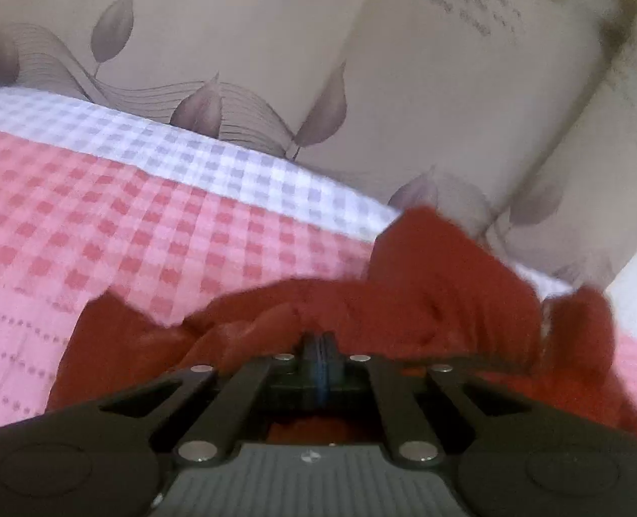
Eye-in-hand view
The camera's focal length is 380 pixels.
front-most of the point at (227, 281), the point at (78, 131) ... point at (227, 281)
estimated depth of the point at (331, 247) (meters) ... 0.308
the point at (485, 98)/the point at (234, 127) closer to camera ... point at (485, 98)
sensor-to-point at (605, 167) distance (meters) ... 0.319
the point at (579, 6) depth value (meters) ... 0.225
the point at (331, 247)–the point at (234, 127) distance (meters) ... 0.168
